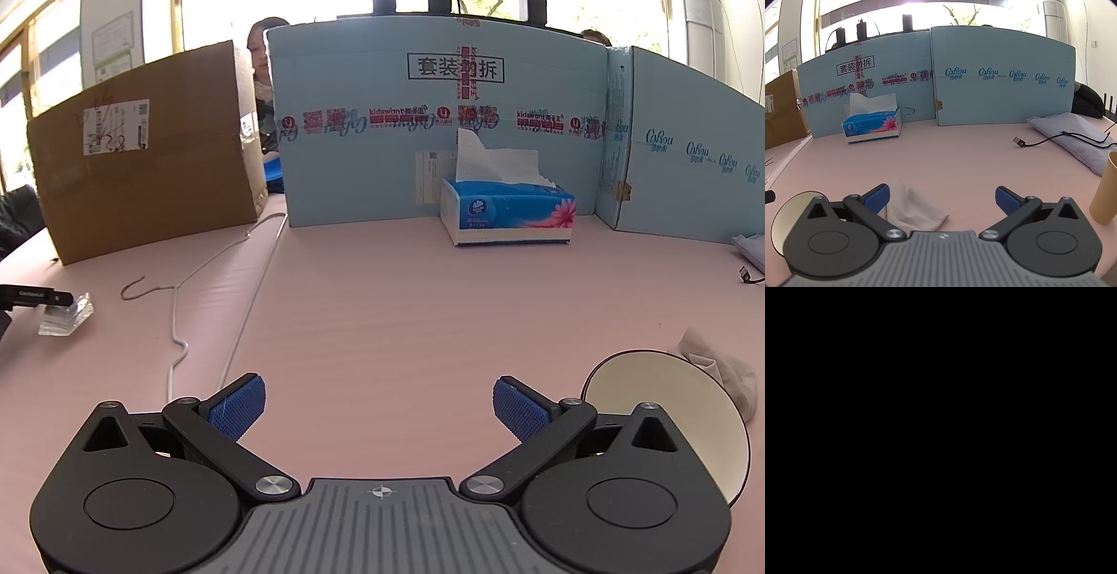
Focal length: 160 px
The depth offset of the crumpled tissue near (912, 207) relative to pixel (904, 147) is -6 inches.
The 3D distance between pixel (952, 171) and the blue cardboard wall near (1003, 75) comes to 12 inches.
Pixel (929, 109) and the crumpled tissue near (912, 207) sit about 14 inches from each other.
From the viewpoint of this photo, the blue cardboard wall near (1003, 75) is 16 inches away.
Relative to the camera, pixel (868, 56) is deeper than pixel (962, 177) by 5 inches.
